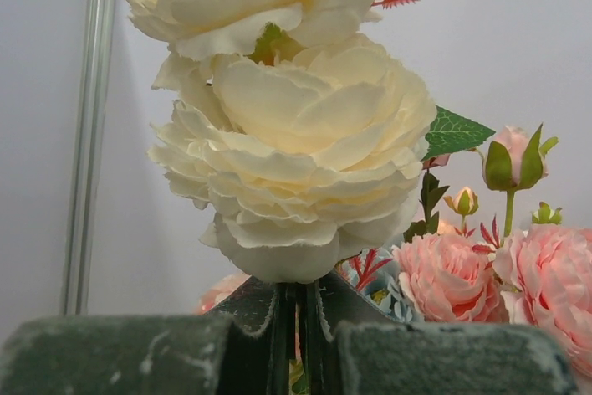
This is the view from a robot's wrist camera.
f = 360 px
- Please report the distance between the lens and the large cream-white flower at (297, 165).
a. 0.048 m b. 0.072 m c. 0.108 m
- b. 0.072 m
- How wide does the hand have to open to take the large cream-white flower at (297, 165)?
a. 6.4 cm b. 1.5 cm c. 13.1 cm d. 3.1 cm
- a. 6.4 cm
